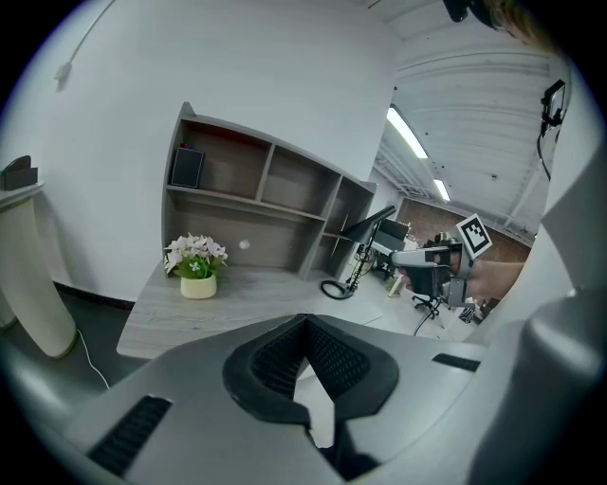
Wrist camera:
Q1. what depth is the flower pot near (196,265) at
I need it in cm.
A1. 38

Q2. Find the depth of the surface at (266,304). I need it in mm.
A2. 505

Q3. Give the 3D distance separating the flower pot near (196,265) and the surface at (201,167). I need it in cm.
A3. 31

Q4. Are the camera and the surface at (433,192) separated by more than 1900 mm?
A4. Yes

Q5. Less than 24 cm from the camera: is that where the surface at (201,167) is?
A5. No

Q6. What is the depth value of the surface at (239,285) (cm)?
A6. 55

